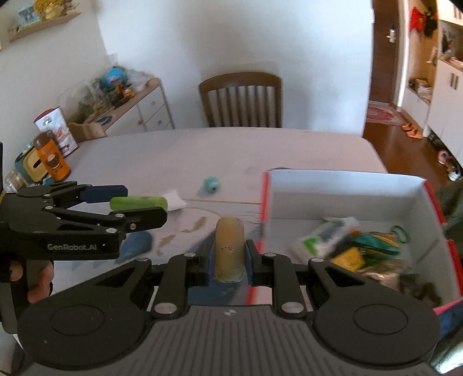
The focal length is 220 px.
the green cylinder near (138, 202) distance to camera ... 19.7 cm
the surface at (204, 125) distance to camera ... 140.1 cm
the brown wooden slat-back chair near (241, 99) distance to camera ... 113.9 cm
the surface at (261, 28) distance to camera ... 88.9 cm
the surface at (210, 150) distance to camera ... 56.7 cm
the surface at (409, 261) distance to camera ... 26.0 cm
